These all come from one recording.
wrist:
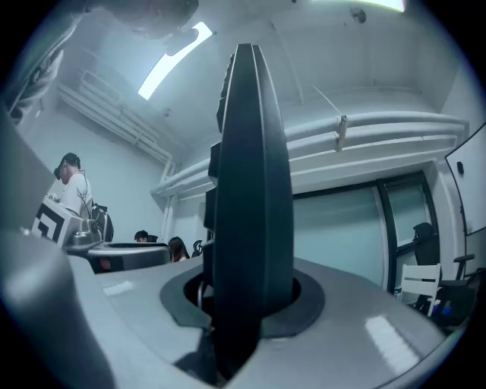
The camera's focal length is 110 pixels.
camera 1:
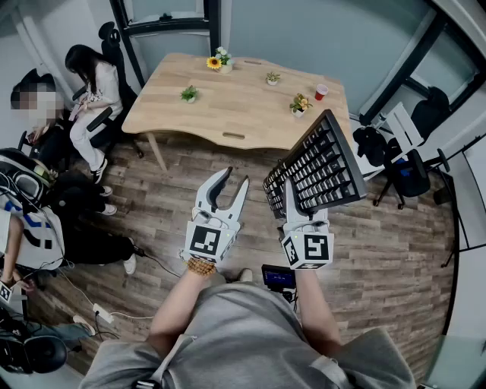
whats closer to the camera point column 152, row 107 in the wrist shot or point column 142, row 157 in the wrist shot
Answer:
point column 152, row 107 in the wrist shot
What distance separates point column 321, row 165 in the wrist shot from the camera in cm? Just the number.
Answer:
106
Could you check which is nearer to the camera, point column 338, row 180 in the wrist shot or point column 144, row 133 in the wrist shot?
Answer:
point column 338, row 180 in the wrist shot
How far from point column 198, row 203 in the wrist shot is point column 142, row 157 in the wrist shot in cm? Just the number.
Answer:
160
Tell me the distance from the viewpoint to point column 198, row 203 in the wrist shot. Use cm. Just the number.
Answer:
187
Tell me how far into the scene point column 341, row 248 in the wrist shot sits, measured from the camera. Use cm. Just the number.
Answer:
96
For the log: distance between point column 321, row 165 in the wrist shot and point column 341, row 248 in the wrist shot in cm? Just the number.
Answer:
96
